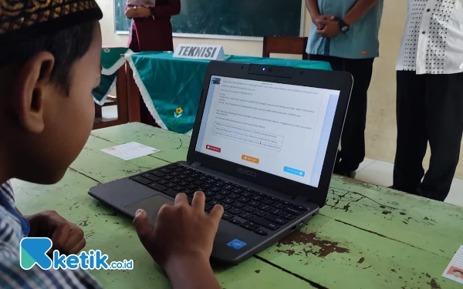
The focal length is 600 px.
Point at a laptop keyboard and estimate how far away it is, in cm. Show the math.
Pixel: (223, 196)
Opposite edges: (132, 177), (292, 219)
Size in the image = √((292 − 132)² + (219 − 177)²) = 165 px
Physical size ≈ 26.1 cm
Depth = focal length × physical size / size in the image = 600 × 26.1 / 165 = 94.9 cm
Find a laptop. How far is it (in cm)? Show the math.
Pixel: (251, 154)
Opposite edges: (153, 223), (350, 82)
Size in the image = √((350 − 153)² + (223 − 82)²) = 242 px
Physical size ≈ 39.2 cm
Depth = focal length × physical size / size in the image = 600 × 39.2 / 242 = 97.2 cm
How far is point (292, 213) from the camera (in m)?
0.91
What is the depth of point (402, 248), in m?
0.86
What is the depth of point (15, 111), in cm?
73.7
